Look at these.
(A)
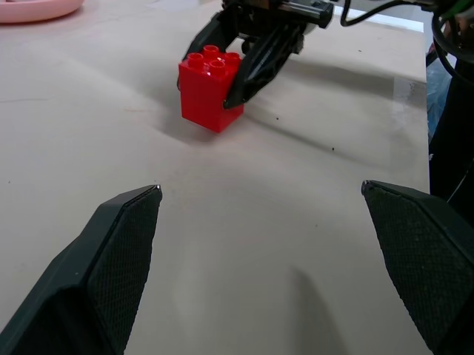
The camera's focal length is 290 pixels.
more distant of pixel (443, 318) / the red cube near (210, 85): the red cube near (210, 85)
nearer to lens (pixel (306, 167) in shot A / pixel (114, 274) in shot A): pixel (114, 274) in shot A
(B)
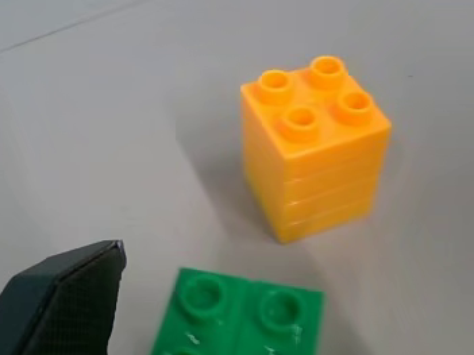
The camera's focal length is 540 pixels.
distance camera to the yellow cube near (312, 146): 13.4 centimetres
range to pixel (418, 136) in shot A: 23.1 centimetres
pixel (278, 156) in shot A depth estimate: 19.6 centimetres
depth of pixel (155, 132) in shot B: 19.3 centimetres
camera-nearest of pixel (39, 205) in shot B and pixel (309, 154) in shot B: pixel (309, 154) in shot B
